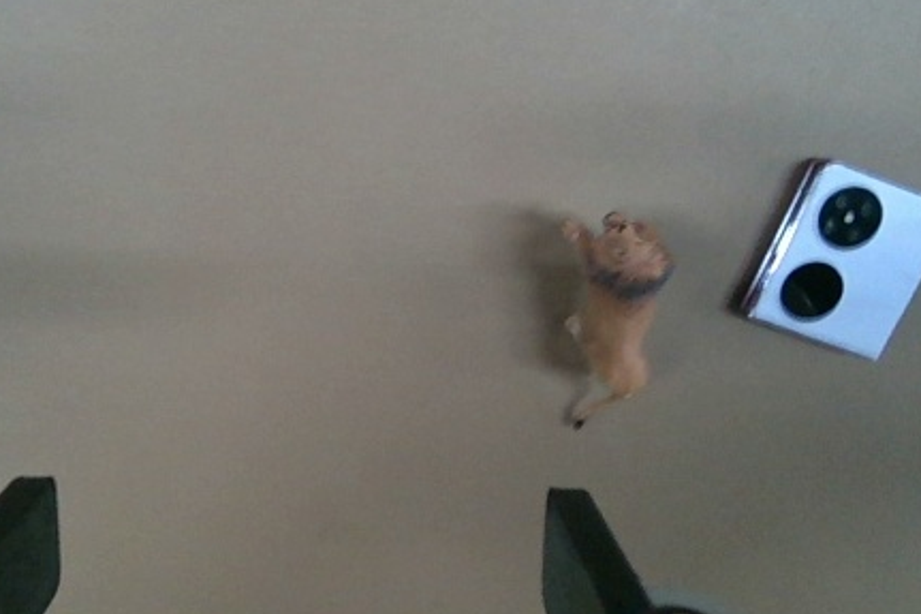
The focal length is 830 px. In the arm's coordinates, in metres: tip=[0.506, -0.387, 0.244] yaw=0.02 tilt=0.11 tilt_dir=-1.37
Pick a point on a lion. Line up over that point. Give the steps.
Lion: at (620, 311)
Spot straight below the gripper: (323, 252)
Offset right in the image ≈ 0.128 m
Offset up in the image ≈ -0.016 m
Image right, in the arm's axes = (cos(yaw), sin(yaw)) = (cos(0.02), sin(0.02)) = (1.000, 0.020)
Image up, in the arm's axes = (-sin(yaw), cos(yaw)) = (-0.020, 1.000)
Move = offset right · image right + offset up · image up = 0.128 · (1.000, 0.020) + (-0.016) · (-0.020, 1.000) = (0.128, -0.013) m
New position = tip + move = (0.506, -0.387) + (0.128, -0.013) = (0.634, -0.400) m
Length of the move = √(0.128² + (-0.013)²) = 0.129 m
Lined up before moving (within 0.02 m)? 0.129 ≥ 0.02, so no
